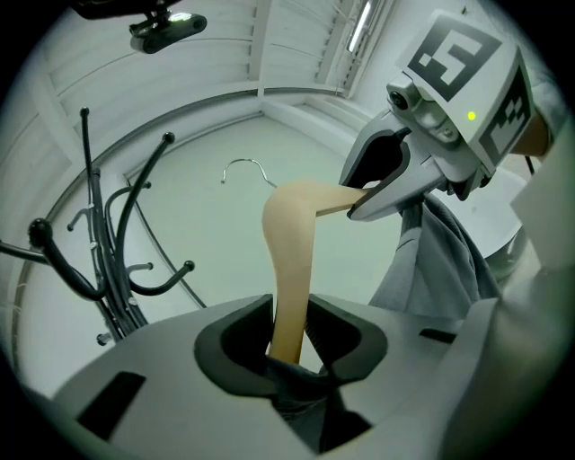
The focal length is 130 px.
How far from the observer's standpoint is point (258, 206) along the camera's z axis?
0.782 m

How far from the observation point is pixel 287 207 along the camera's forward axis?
113 millimetres

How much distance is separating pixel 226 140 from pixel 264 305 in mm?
1355

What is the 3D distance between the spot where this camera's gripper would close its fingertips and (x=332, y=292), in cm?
62.5

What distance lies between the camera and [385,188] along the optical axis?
0.108 meters

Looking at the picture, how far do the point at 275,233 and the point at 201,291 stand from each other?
630 millimetres

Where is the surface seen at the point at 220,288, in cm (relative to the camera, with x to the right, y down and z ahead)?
(-30.8, 27.0, 55.0)

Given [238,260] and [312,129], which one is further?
[312,129]

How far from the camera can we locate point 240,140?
1041mm

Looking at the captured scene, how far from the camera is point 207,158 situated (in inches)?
34.39

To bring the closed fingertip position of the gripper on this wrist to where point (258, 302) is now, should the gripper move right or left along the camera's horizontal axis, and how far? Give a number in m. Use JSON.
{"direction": "left", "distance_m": 0.029}

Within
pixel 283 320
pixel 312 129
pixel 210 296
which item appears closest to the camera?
pixel 283 320

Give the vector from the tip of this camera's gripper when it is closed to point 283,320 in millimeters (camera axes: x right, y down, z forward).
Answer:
(-11, 9, -27)

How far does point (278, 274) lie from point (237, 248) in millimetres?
607

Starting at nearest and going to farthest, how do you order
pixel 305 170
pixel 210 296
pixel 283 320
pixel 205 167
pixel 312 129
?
pixel 283 320 < pixel 210 296 < pixel 205 167 < pixel 305 170 < pixel 312 129

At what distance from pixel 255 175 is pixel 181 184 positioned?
0.511 metres

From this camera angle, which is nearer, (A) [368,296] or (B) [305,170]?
(A) [368,296]

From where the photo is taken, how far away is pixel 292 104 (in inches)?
63.38

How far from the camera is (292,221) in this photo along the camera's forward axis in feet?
0.361

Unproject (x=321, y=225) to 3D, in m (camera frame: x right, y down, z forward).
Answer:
(0.201, -0.028, 0.810)

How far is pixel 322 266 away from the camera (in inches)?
27.32

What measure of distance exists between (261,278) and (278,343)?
0.572 metres

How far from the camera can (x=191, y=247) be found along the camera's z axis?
0.595 m

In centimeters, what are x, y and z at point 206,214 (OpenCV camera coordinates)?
(-45.9, -8.6, 68.8)

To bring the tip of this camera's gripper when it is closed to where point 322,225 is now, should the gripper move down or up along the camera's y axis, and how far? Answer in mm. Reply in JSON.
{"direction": "up", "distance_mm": 76}

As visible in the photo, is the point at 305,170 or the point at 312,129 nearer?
the point at 305,170
